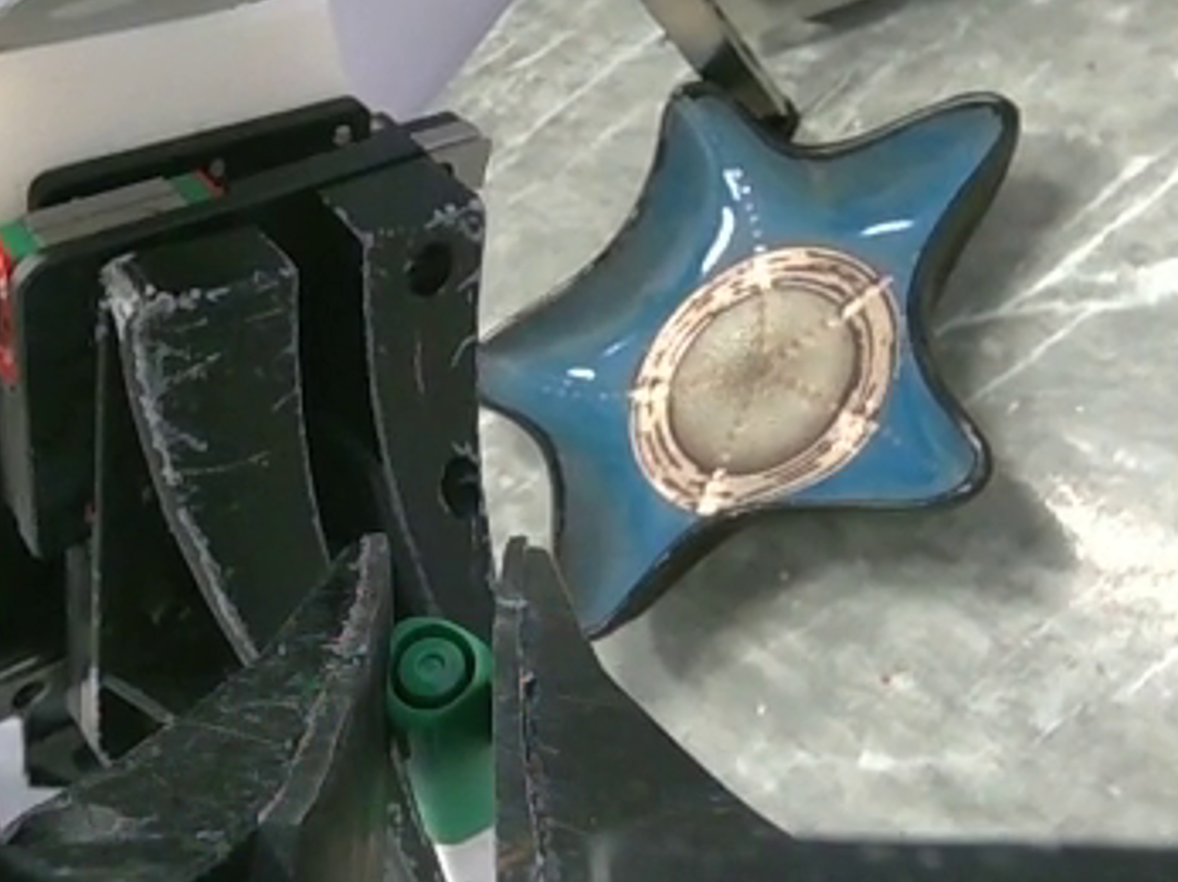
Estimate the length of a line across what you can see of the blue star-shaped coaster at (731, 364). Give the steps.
Actual size ≈ 17.1 cm
Opposite edges: (507, 413), (961, 241)
Size in pixels = √((961 − 507)² + (413 − 241)²) = 485 px
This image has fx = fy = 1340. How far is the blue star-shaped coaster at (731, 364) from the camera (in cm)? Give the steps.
Distance from the camera = focal length × actual size / size in pixels = 1340 × 17.1 / 485 = 47.2 cm
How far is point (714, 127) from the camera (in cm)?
50.2
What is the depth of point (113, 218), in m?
0.16
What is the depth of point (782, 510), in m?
0.43
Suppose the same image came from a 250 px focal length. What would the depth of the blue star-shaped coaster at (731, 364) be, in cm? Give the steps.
Distance from the camera = focal length × actual size / size in pixels = 250 × 17.1 / 485 = 8.8 cm
